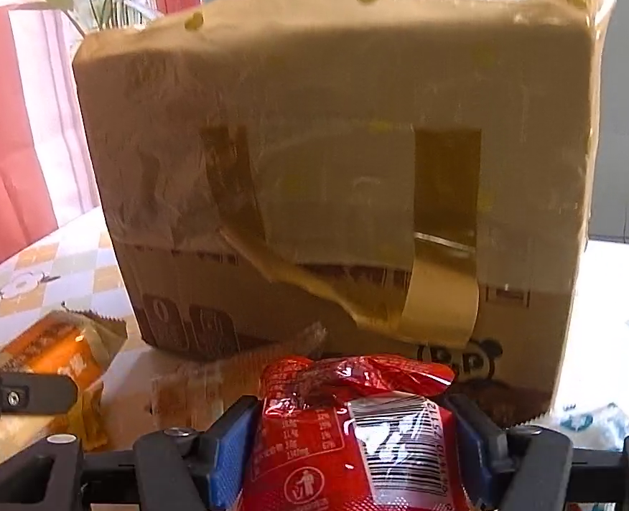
**Question:** what depth is pixel (302,453) at
I need it in centimeters. Leave out the unit.
**Answer:** 10.9

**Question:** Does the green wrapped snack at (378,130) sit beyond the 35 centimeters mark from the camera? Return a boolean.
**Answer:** green wrapped snack not found

**Question:** If I'm looking through this camera, how far away is the box at (340,189) (centimeters)? Leave out the unit.
**Answer:** 24.2

**Question:** Can the camera see the blue-white packet right now? Return a boolean.
**Answer:** true

